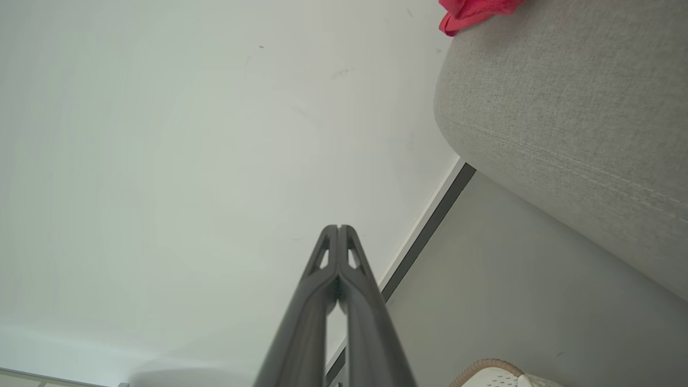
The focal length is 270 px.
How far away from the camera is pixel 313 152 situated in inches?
25.81

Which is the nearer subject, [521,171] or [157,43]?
[521,171]

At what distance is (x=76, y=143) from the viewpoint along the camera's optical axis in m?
0.568

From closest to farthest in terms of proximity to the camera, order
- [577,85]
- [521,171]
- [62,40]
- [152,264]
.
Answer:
[577,85]
[521,171]
[62,40]
[152,264]

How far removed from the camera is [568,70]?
0.630 ft

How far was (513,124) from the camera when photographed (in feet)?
0.795

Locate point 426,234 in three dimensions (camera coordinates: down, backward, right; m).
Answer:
(0.123, -0.799, 0.245)

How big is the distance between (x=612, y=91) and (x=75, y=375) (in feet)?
4.922

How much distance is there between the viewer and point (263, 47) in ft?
1.817

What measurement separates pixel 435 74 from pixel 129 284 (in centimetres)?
98.5

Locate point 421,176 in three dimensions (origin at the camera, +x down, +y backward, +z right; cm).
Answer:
(-4.4, -72.4, 20.6)

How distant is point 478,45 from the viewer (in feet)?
0.986

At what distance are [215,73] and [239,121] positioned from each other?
101 mm

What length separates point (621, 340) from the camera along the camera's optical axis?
34.4 centimetres

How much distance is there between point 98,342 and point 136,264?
38.1 centimetres

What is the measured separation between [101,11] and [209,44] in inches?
7.69

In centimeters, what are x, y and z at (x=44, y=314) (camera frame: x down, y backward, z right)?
(36.2, -72.4, -90.6)

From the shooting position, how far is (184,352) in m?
0.873

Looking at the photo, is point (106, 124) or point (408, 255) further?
point (408, 255)

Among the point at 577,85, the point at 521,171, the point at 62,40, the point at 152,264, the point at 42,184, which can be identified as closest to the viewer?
the point at 577,85

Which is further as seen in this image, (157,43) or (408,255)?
(408,255)

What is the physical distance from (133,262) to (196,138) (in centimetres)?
41.1

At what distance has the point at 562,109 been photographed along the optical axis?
0.644 feet
